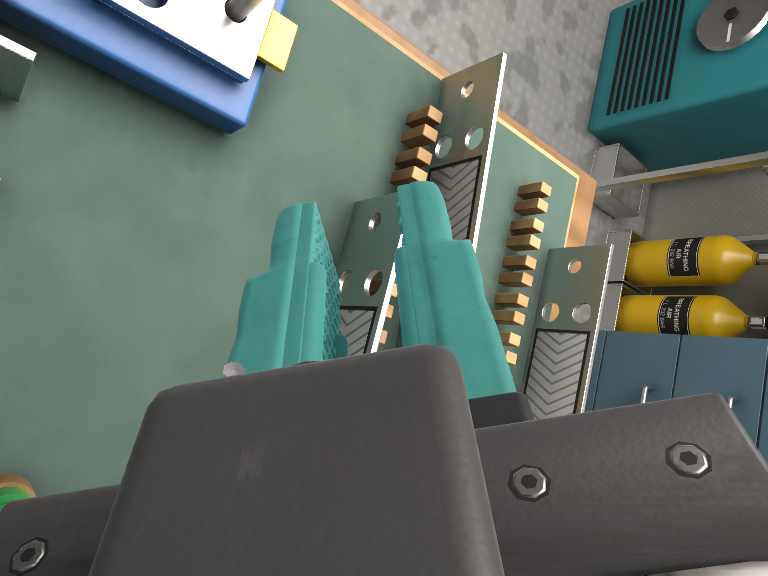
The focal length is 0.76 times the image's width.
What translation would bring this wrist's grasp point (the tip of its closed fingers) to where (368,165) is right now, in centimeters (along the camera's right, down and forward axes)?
(-0.5, -6.6, 22.2)

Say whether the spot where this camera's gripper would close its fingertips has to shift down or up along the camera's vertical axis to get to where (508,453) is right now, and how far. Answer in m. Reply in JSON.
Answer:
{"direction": "down", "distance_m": 0.034}

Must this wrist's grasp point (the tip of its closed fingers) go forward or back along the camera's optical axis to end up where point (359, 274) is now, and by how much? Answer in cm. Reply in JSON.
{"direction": "forward", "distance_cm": 18.4}

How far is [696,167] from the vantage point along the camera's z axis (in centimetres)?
156.4

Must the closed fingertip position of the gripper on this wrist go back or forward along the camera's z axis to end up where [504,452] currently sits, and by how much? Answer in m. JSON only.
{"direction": "back", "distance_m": 0.087}

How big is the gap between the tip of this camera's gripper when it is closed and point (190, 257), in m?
0.18

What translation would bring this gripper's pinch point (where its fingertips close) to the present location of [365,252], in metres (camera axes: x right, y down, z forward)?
(-0.006, -0.007, 0.186)

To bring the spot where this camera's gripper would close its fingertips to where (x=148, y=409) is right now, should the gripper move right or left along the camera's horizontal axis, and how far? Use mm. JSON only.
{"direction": "left", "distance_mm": 18}

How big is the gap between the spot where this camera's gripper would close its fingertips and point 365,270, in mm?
180

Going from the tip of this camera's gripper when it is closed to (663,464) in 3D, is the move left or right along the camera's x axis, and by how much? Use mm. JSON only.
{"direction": "right", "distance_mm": 36}

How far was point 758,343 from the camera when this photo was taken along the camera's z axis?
1.34m

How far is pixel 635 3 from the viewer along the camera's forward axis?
204.4 cm

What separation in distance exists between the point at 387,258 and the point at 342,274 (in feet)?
0.14

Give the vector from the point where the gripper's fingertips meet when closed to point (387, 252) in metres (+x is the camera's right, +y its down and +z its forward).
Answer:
(0.007, -0.006, 0.168)

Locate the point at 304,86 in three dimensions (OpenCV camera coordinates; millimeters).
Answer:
(-48, -121, 352)

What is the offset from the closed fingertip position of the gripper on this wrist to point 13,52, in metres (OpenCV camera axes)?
(-0.131, -0.073, 0.057)

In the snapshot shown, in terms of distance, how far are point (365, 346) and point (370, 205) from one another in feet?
0.30

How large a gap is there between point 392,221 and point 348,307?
0.183 feet

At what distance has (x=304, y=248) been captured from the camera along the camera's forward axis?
133 mm

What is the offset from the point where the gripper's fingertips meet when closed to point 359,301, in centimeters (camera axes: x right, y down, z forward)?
(-0.9, 2.1, 17.5)
